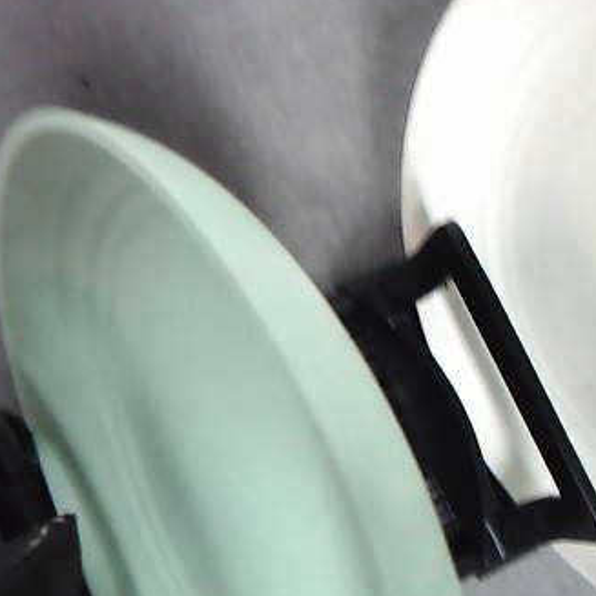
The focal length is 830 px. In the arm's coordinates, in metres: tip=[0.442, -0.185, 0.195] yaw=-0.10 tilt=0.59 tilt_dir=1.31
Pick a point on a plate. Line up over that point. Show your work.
Plate: pixel (237, 514)
Going straight down, the gripper lands at: (357, 538)
Gap right in the picture ≈ -0.023 m
Gap up in the picture ≈ 0.008 m
Picture right, in the arm's axes = (cos(yaw), sin(yaw)) = (cos(-0.10), sin(-0.10)) = (0.995, -0.100)
Picture up, in the arm's axes = (-sin(yaw), cos(yaw)) = (0.100, 0.995)
Move = gap right · picture right + gap up · picture up = -0.023 · (0.995, -0.100) + 0.008 · (0.100, 0.995) = (-0.022, 0.010) m
Target = tip + move = (0.442, -0.185) + (-0.022, 0.010) = (0.420, -0.175) m
Length of the move = √((-0.022)² + 0.010²) = 0.024 m
Lined up to begin with (within 0.02 m)? 0.024 ≥ 0.02, so no
